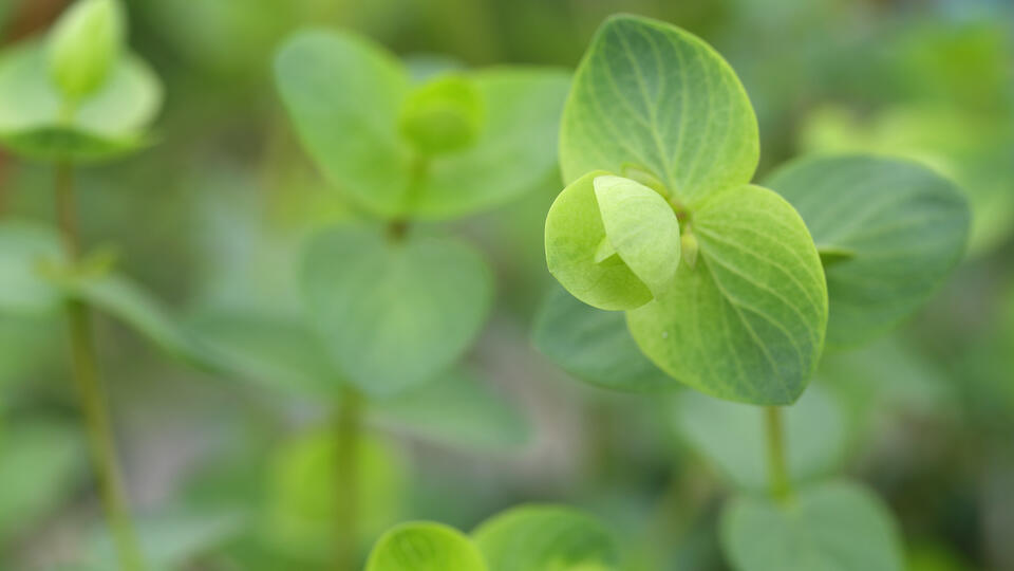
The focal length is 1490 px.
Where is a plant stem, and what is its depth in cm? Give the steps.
Position in the image: (777, 456)
Endpoints: (771, 406), (783, 501)
Span in pixels = sqrt((783 - 771)^2 + (501 - 406)^2) = 96 px
Physical span ≈ 1.2 cm
Depth = focal length * physical span / span in pixels = 1490 * 1.2 / 96 = 18.6 cm
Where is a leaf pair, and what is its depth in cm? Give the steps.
Position in the image: (679, 203)
Endpoints: (600, 29), (768, 403)
Span in pixels = sqrt((768 - 600)^2 + (403 - 29)^2) = 410 px
Physical span ≈ 4.2 cm
Depth = focal length * physical span / span in pixels = 1490 * 4.2 / 410 = 15.3 cm
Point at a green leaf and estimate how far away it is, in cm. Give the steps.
Position in the image: (742, 302)
Endpoints: (718, 395), (769, 190)
Span in pixels = sqrt((769 - 718)^2 + (395 - 190)^2) = 211 px
Physical span ≈ 2.2 cm
Depth = focal length * physical span / span in pixels = 1490 * 2.2 / 211 = 15.5 cm
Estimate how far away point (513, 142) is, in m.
0.195
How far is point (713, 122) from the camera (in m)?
0.153
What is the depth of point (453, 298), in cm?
19.2
